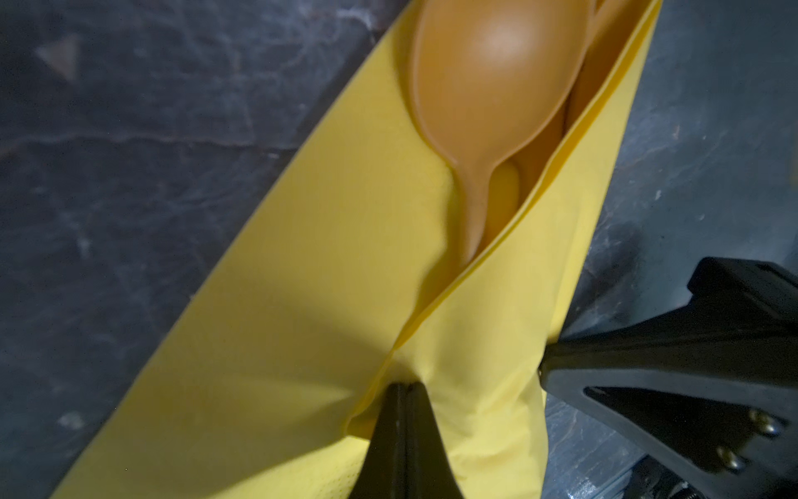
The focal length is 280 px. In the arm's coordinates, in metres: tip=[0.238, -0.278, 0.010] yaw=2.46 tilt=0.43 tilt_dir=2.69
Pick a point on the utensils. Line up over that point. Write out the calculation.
Utensils: pixel (496, 79)
Going straight down, the gripper lands at: (401, 402)
Offset right in the image ≈ 0.021 m
Offset up in the image ≈ 0.090 m
Image right, in the arm's axes = (cos(yaw), sin(yaw)) = (cos(2.46), sin(2.46)) = (-0.777, 0.630)
Image up, in the arm's axes = (-sin(yaw), cos(yaw)) = (-0.630, -0.777)
Move = offset right × image right + offset up × image up = 0.021 × (-0.777, 0.630) + 0.090 × (-0.630, -0.777) = (-0.073, -0.057) m
New position = tip + move = (0.238, -0.278) + (-0.073, -0.057) = (0.165, -0.335) m
Distance to move = √((-0.073)² + (-0.057)²) = 0.093 m
Lined up before moving (within 0.02 m)? 0.093 ≥ 0.02, so no
